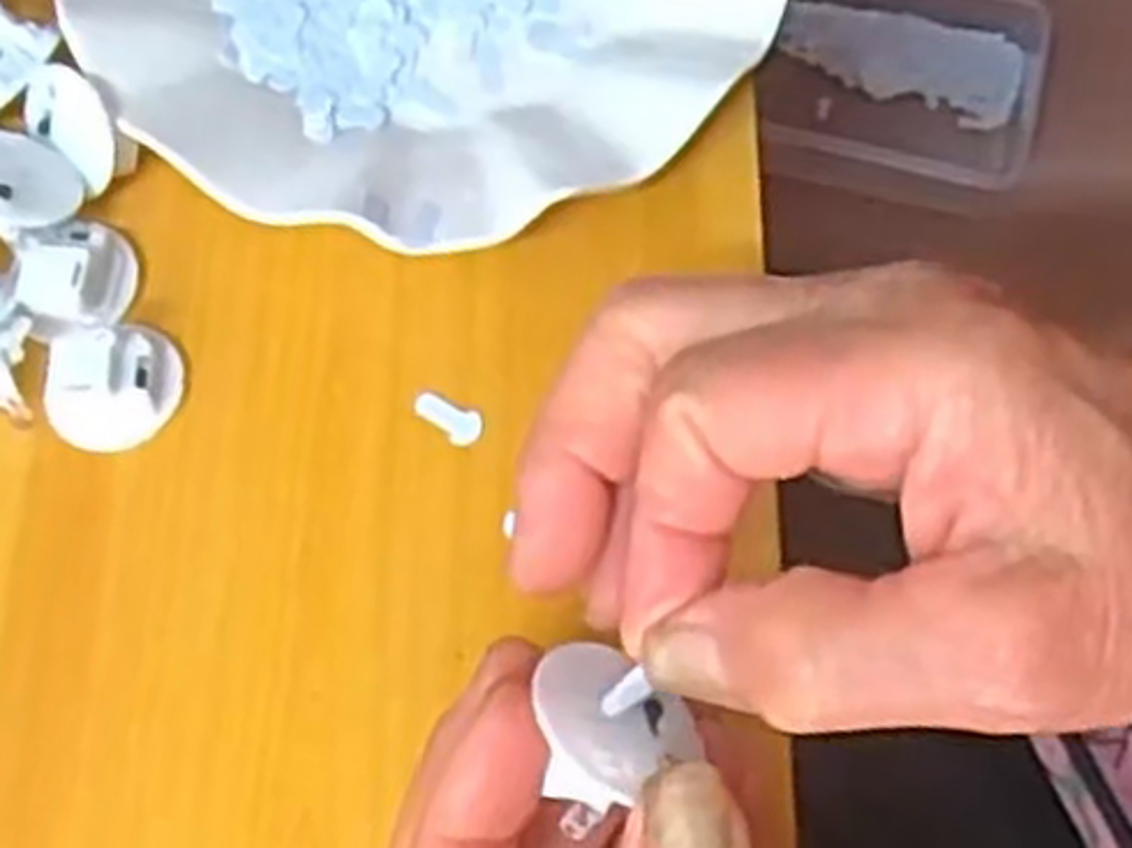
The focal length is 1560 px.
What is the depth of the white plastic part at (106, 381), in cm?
36.1
